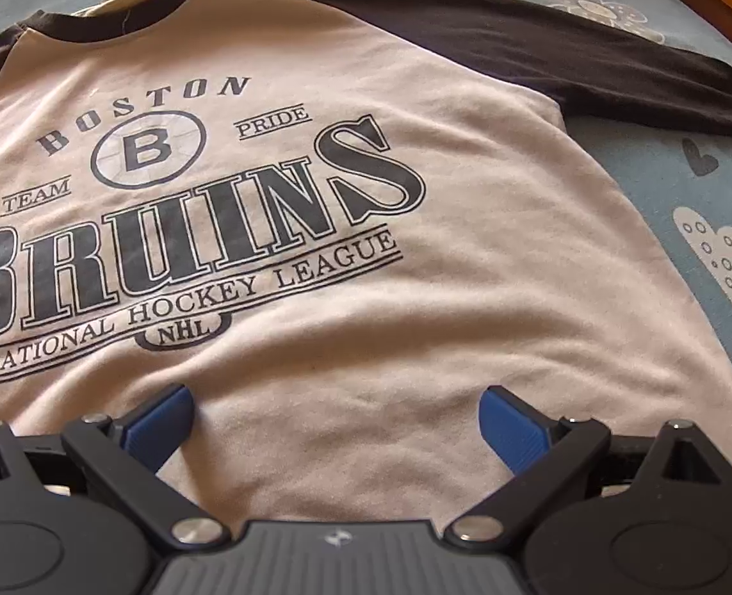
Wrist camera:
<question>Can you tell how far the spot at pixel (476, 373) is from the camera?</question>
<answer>I'd estimate 17 centimetres.</answer>
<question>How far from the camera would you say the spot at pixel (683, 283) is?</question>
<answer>20 centimetres.</answer>
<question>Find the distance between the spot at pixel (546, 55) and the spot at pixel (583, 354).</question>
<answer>Roughly 23 centimetres in a straight line.</answer>
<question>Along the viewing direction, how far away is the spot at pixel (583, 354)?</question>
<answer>That's 18 centimetres.</answer>
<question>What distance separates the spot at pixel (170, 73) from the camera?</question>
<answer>Maybe 25 centimetres.</answer>
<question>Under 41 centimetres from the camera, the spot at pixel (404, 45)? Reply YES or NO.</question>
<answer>YES</answer>
